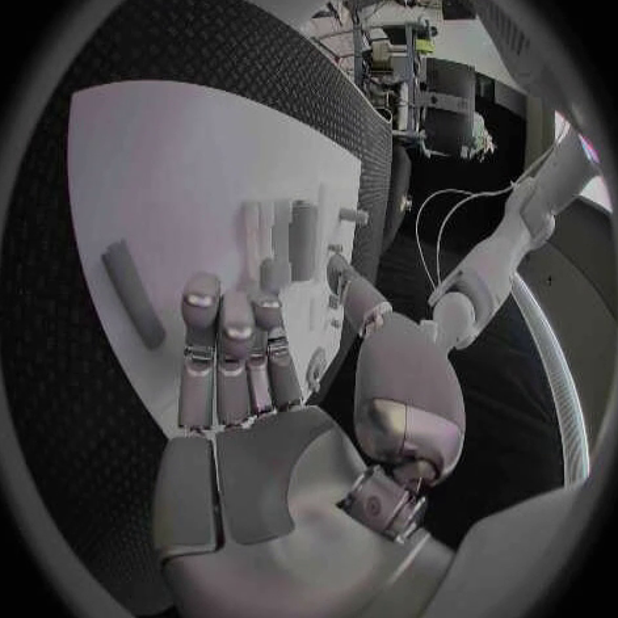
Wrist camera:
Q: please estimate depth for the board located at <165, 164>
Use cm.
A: 6.5 cm
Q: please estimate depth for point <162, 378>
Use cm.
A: 9.4 cm
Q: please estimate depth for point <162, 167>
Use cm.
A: 6.3 cm
